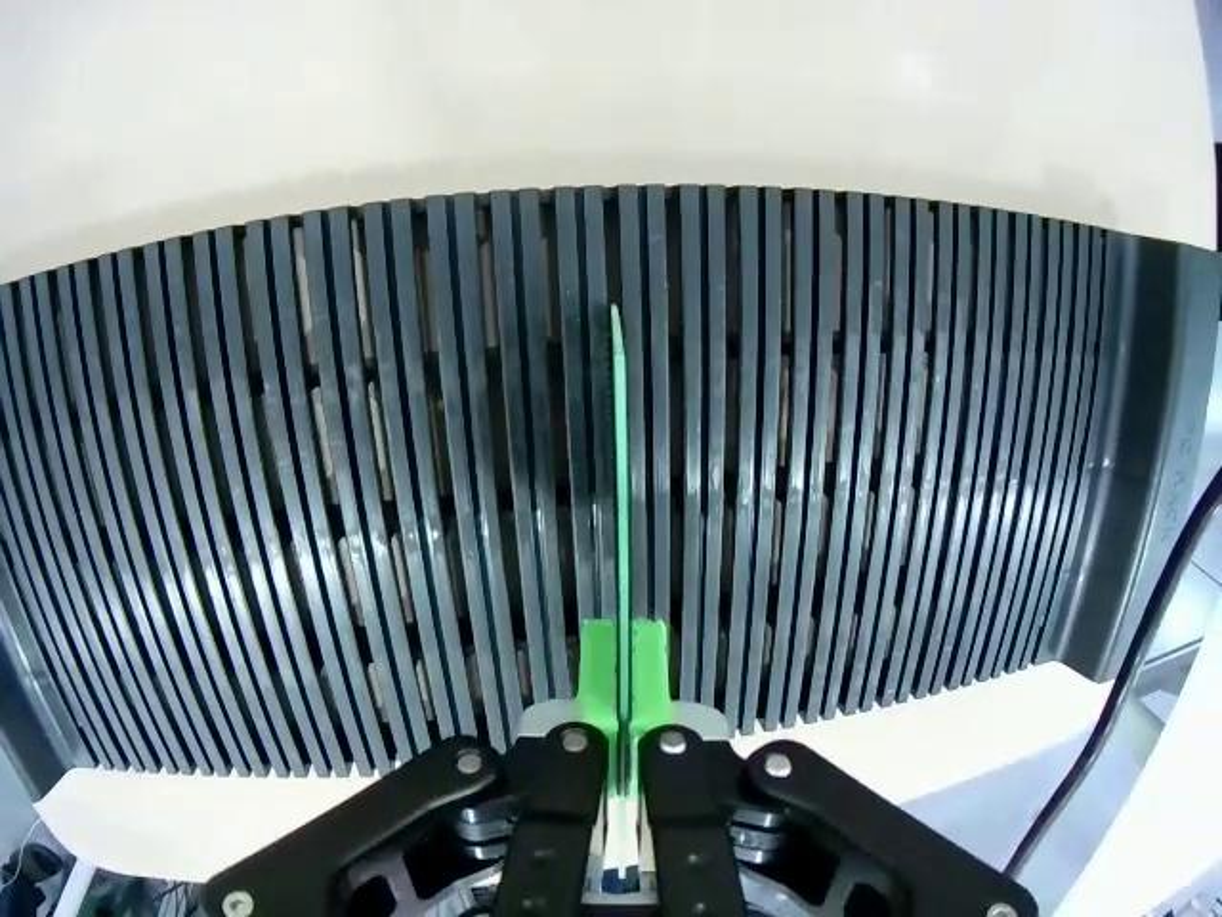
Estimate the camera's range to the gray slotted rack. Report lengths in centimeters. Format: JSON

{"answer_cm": 17.4}

